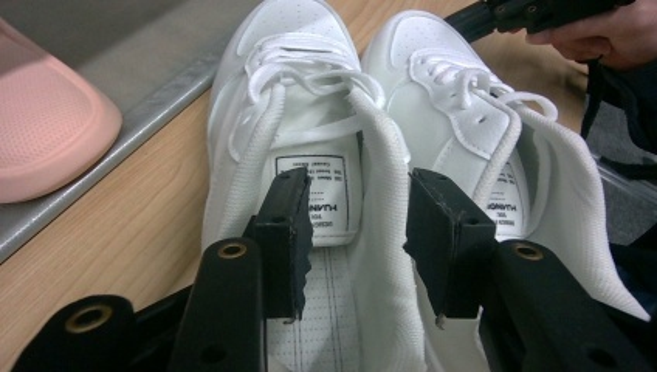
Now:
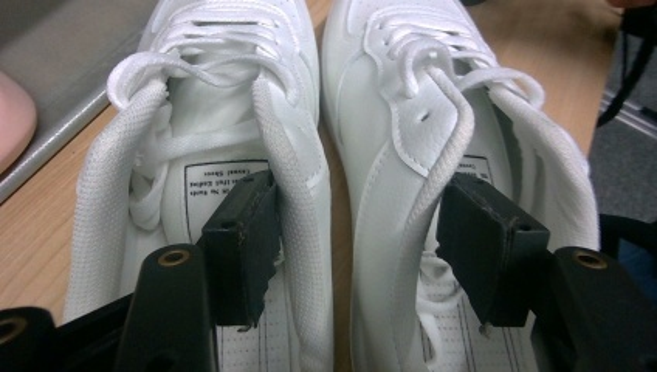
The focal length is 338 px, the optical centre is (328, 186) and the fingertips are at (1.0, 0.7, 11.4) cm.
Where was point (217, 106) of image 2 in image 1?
[300, 112]
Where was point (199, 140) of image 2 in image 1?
[293, 136]
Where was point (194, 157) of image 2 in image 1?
[285, 150]
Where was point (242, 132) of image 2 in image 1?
[327, 131]
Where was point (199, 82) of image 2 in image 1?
[293, 92]
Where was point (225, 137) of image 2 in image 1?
[314, 134]
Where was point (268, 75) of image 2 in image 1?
[358, 87]
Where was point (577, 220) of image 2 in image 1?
[590, 200]
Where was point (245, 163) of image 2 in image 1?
[325, 157]
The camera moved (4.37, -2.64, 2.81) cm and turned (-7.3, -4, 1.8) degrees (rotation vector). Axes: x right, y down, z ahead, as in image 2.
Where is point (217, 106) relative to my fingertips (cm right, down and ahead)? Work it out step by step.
Same point in image 1: (300, 112)
Lens distortion: small
Corrected for the turn = (300, 112) rotated by (7.3, 4, -1.8) degrees = (320, 66)
Shift in x = 320 - 217 = 103 px
Pixels from centre = 320 - 328 = -8 px
Depth = (focal length × move right - pixels from centre × move ahead) / shift = (338 × 4.37 - (-8) × 2.81) / 103 = (1477.06 - (-22.48)) / 103 = 1499.54 / 103 = 14.6 cm
Right of the camera = (x - centre x) × depth / focal length = (217 - 328) × 14.6 / 338 = -4.8 cm
Down from the camera = (y - centre y) × depth / focal length = (106 - 186) × 14.6 / 338 = -3.5 cm
From the fingertips = (right, down, depth) - fingertips = (-4.8, -3.5, 14.6) - (1.0, 0.7, 11.4) = (-5.8, -4.2, 3.2) cm
Would closing now pinch that exact spot? no
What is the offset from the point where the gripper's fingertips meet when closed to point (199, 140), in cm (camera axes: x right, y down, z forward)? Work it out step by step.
Same point in image 1: (293, 136)
Lens distortion: small
Corrected for the turn = (293, 136) rotated by (7.3, 4, -1.8) degrees = (314, 92)
Shift in x = 314 - 199 = 115 px
Pixels from centre = 314 - 328 = -14 px
Depth = (focal length × move right - pixels from centre × move ahead) / shift = (338 × 4.37 - (-14) × 2.81) / 115 = (1477.06 - (-39.34)) / 115 = 1516.4 / 115 = 13.2 cm
Right of the camera = (x - centre x) × depth / focal length = (199 - 328) × 13.2 / 338 = -5.0 cm
Down from the camera = (y - centre y) × depth / focal length = (140 - 186) × 13.2 / 338 = -1.8 cm
From the fingertips = (right, down, depth) - fingertips = (-5.0, -1.8, 13.2) - (1.0, 0.7, 11.4) = (-6.0, -2.5, 1.8) cm
Would closing now pinch that exact spot? no
